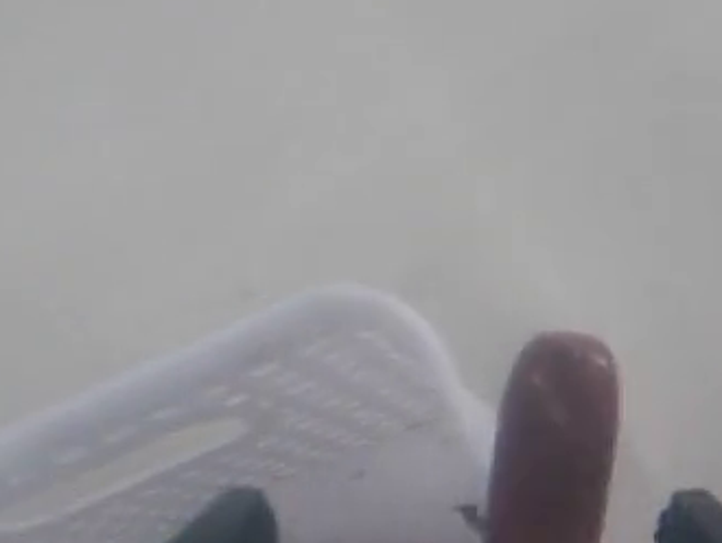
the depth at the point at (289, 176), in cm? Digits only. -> 28.2
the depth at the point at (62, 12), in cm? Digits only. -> 32.1
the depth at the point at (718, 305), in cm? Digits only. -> 23.5
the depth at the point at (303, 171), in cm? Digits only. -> 28.1
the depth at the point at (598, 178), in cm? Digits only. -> 25.2
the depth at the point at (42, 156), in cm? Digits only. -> 31.1
